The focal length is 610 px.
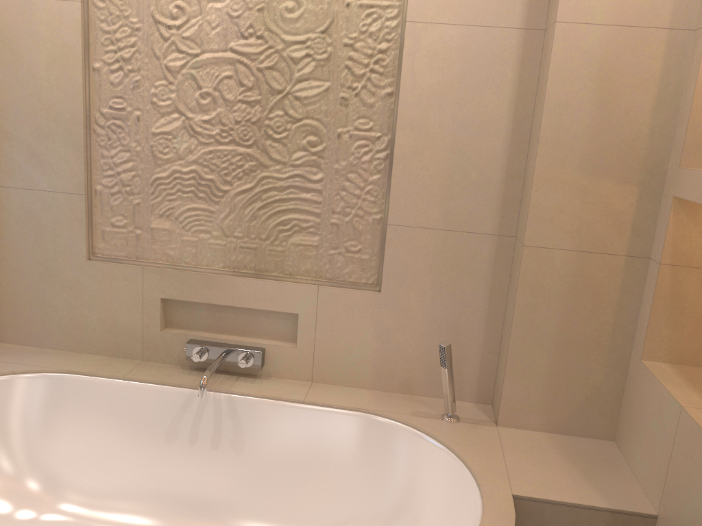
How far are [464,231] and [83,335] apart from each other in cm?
144

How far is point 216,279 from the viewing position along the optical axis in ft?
7.06

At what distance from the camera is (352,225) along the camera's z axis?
207cm

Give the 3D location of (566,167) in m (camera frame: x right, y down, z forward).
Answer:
(0.63, -0.28, 1.78)

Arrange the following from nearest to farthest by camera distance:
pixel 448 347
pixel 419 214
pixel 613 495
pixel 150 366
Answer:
pixel 613 495
pixel 448 347
pixel 419 214
pixel 150 366

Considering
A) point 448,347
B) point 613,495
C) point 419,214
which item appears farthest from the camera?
point 419,214

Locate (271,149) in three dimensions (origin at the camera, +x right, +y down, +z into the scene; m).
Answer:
(-0.27, -0.38, 2.05)

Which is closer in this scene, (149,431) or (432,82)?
(432,82)

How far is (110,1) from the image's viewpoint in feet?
6.60

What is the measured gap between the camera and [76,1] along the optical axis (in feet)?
6.56

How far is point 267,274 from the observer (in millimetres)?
2139

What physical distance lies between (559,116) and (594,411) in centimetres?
92

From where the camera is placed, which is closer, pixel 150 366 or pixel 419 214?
pixel 419 214

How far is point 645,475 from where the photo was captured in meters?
1.67

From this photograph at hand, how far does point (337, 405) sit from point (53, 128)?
4.48 feet

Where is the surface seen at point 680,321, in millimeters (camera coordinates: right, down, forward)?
(950, 169, 1754)

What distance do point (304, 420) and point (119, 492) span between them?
2.19 ft

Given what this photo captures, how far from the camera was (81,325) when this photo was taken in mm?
2258

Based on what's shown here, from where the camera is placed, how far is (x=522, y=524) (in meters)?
1.62

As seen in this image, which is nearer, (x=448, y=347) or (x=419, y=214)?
(x=448, y=347)

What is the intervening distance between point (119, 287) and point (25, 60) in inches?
32.9

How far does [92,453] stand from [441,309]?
129 cm

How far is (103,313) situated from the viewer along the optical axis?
2236mm
